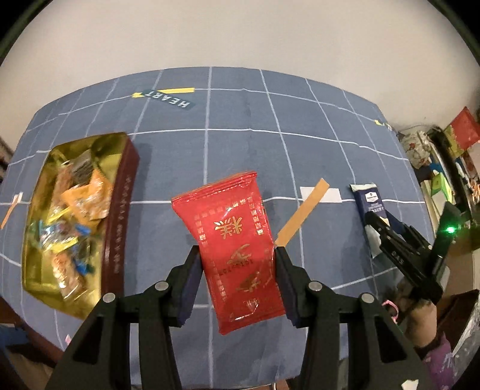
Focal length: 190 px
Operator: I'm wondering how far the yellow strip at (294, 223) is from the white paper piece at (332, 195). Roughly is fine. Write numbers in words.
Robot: nine centimetres
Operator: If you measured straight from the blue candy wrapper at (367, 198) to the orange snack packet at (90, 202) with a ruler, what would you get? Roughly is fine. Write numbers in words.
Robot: forty centimetres
